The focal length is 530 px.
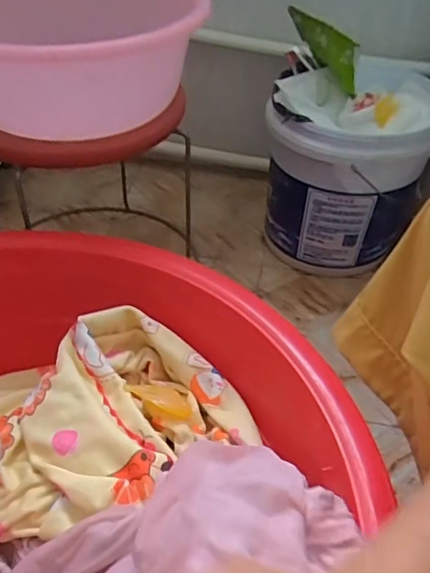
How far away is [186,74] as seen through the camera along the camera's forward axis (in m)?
1.005

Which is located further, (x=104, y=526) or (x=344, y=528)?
(x=104, y=526)

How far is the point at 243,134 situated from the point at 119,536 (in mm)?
849

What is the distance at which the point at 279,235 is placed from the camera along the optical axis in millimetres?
930

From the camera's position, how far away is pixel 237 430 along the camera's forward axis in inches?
20.87

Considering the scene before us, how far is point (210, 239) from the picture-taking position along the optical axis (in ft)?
3.259

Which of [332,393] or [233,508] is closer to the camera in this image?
[233,508]

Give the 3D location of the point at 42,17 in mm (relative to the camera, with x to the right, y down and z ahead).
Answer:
(-229, -353, 724)

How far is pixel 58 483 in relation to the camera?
0.475 meters

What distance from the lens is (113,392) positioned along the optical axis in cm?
54.8

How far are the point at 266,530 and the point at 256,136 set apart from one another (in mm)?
872

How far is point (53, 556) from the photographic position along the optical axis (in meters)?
0.435

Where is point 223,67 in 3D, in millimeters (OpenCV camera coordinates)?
(13, -386, 994)

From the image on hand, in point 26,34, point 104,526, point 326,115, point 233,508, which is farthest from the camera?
point 326,115

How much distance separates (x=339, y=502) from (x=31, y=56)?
18.88 inches

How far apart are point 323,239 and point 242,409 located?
41.3 cm

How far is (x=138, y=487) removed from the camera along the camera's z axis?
46.8 cm

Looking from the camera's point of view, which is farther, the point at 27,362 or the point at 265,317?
the point at 27,362

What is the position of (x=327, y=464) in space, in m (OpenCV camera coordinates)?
(0.097, 0.154, 0.453)

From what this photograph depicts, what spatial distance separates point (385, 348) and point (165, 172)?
0.762m

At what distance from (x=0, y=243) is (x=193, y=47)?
562 mm

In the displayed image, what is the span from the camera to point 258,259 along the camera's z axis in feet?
3.125

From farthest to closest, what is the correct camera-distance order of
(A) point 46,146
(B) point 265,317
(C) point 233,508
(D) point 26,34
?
(D) point 26,34 > (A) point 46,146 > (B) point 265,317 > (C) point 233,508
